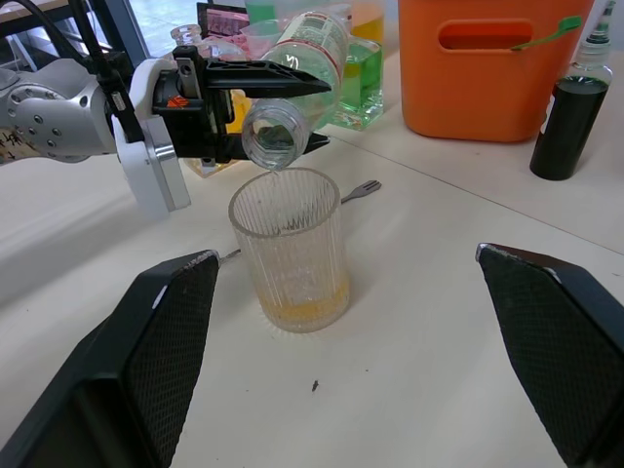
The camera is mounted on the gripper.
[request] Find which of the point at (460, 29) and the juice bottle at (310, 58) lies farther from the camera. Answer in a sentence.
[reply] Between the point at (460, 29) and the juice bottle at (310, 58), the one lying at greater depth is the point at (460, 29).
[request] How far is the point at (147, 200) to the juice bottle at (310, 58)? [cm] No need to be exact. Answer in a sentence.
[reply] The Euclidean distance from the point at (147, 200) to the juice bottle at (310, 58) measures 15 cm.
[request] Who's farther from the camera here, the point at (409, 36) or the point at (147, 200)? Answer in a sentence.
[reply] Seen from the camera, of the point at (409, 36) and the point at (147, 200) the further one is the point at (409, 36).
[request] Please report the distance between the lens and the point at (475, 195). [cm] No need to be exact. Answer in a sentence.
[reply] The range from the camera to the point at (475, 195) is 35 cm.
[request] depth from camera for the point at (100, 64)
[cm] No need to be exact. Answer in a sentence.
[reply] The point at (100, 64) has a depth from the camera of 18 cm.
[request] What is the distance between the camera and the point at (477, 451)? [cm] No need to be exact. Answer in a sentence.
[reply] The range from the camera to the point at (477, 451) is 20 cm.
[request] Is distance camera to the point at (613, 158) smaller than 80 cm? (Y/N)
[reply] Y
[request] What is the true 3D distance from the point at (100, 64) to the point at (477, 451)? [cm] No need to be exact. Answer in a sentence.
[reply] Measured in 3D, the distance from the point at (100, 64) to the point at (477, 451) is 27 cm.
